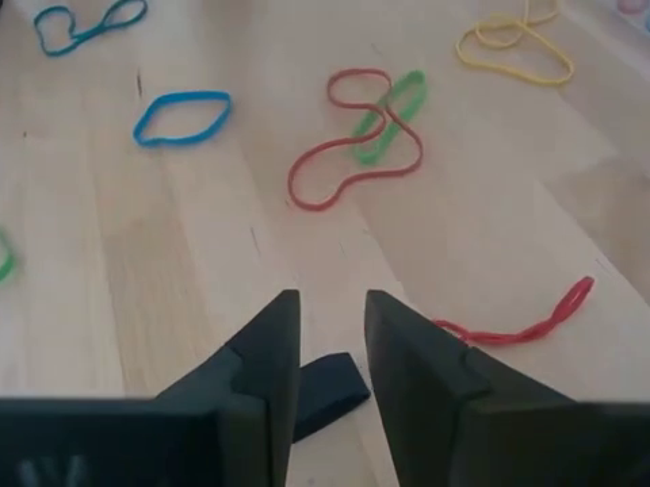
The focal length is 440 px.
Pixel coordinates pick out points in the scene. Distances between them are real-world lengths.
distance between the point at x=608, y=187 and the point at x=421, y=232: 0.100 m
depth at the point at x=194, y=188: 0.262 m
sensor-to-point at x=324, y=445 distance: 0.183 m
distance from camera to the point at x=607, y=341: 0.197 m
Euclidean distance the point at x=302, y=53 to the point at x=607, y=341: 0.258 m
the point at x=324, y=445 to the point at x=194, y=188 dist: 0.162 m
